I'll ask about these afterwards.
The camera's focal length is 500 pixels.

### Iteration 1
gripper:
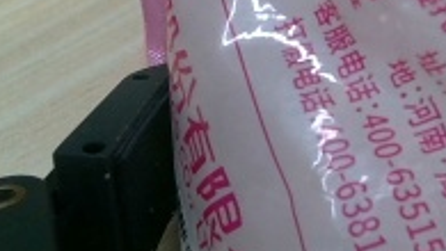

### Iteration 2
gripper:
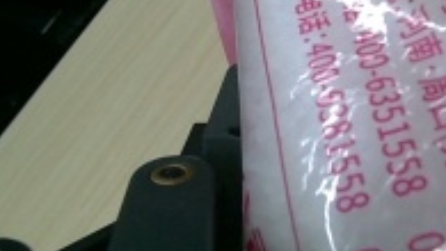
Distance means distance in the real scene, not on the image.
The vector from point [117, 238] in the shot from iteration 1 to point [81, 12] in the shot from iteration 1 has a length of eight centimetres.
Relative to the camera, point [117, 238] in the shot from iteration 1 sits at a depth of eight centimetres.
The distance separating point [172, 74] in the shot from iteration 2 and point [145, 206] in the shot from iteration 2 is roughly twenty-seven centimetres.
